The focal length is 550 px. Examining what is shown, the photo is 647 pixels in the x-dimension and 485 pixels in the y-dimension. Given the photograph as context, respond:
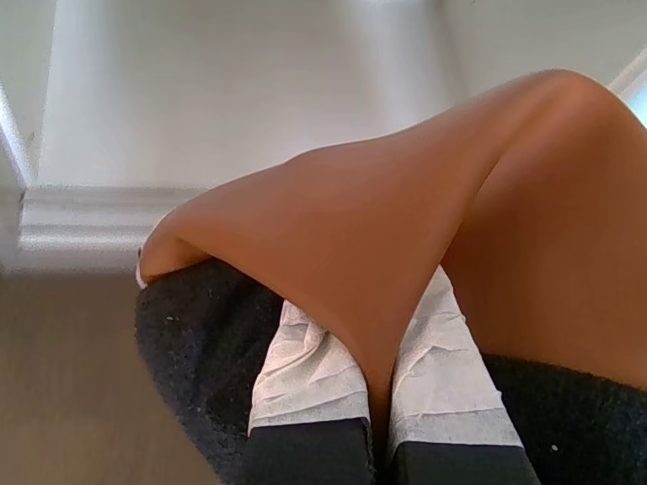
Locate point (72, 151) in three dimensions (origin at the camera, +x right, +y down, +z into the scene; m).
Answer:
(-0.392, -0.140, 0.845)

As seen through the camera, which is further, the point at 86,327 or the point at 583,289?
the point at 86,327

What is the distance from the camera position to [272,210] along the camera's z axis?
0.397ft

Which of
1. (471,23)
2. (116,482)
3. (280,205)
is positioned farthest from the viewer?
(471,23)

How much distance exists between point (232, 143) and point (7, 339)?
0.47m

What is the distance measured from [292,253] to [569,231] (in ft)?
0.24

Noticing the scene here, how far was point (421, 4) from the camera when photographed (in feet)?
3.72

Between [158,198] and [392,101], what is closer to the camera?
[158,198]

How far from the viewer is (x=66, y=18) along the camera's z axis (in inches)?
37.62

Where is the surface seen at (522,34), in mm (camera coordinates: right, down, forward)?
(307, -321, 866)

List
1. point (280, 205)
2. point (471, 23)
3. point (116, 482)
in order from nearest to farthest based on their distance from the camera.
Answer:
point (280, 205) < point (116, 482) < point (471, 23)

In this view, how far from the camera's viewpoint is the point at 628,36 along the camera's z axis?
2.174ft

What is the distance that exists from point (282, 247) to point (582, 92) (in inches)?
3.16

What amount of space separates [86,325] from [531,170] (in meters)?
0.82

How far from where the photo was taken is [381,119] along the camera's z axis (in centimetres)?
105.7

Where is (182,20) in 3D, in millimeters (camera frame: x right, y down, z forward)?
(-266, -416, 1033)

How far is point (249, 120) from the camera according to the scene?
975 mm

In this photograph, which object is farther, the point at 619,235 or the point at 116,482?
the point at 116,482

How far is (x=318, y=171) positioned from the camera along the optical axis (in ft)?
0.43

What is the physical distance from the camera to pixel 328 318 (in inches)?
3.79

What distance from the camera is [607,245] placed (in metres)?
0.13

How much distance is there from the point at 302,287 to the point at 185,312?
4.0cm

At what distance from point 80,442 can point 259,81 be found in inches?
26.72
